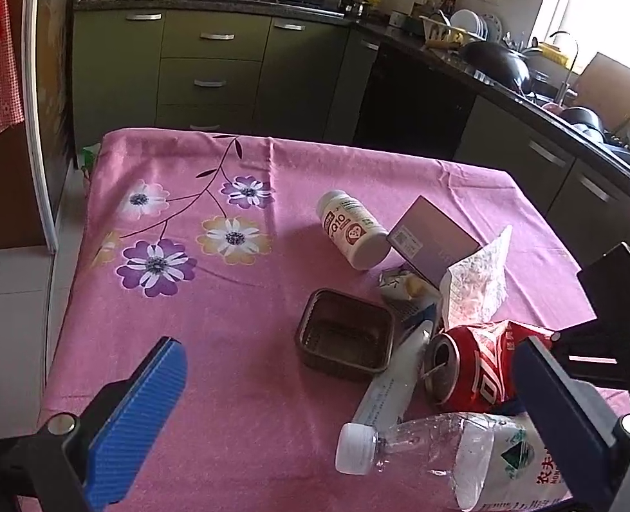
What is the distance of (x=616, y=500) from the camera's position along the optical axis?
4.4cm

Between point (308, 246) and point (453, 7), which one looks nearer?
point (308, 246)

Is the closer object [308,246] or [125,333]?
[125,333]

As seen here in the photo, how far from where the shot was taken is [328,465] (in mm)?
230

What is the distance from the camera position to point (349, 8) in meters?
1.74

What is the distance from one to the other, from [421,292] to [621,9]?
1629mm

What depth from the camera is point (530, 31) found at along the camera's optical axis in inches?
52.31

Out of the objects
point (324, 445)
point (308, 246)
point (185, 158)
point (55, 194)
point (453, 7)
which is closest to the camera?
point (324, 445)

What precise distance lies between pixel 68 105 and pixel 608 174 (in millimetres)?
1985

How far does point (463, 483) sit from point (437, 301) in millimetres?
158

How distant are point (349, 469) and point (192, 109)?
5.645ft

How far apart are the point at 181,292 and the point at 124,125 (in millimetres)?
1566

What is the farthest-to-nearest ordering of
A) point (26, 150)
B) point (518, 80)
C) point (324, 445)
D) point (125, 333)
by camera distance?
1. point (518, 80)
2. point (26, 150)
3. point (125, 333)
4. point (324, 445)

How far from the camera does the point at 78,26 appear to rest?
1.18 metres

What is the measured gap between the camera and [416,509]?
212 millimetres

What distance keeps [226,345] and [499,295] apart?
0.879 ft

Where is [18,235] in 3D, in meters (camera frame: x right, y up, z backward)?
(-1.069, 0.054, -1.132)

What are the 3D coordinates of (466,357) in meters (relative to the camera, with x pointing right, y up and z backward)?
(0.102, -0.070, -0.249)

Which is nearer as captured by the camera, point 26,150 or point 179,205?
point 179,205

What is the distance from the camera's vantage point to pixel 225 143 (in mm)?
481

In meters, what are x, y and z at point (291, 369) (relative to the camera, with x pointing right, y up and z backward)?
(-0.018, -0.083, -0.283)

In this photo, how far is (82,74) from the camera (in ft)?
4.34

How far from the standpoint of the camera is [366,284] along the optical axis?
1.218 ft
